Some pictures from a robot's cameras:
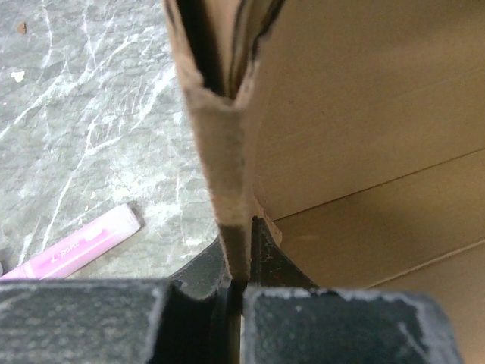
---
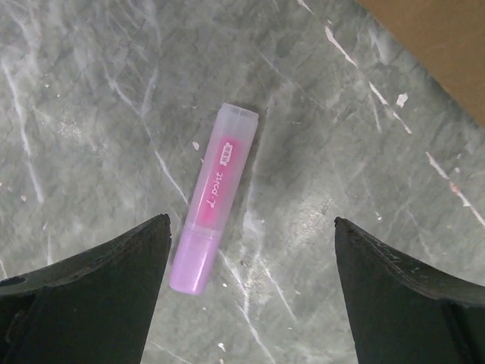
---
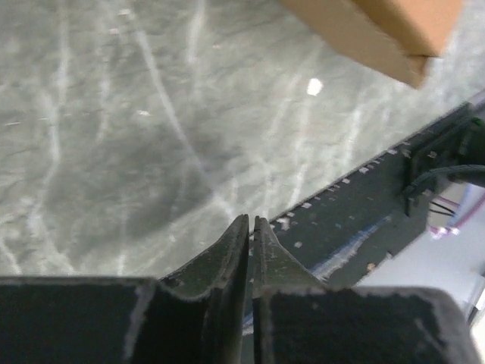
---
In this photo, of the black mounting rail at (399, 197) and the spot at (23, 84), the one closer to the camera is the spot at (23, 84).
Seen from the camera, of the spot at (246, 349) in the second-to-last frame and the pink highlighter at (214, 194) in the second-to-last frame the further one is the spot at (246, 349) in the second-to-last frame.
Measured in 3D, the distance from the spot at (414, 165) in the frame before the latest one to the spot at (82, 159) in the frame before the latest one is 206 mm.
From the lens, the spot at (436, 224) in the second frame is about 212 mm away.
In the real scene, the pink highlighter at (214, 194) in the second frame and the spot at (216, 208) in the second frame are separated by 9 mm, point to point.
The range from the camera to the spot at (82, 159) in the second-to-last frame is 203 mm.
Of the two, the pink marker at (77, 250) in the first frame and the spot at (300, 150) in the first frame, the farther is the pink marker at (77, 250) in the first frame.
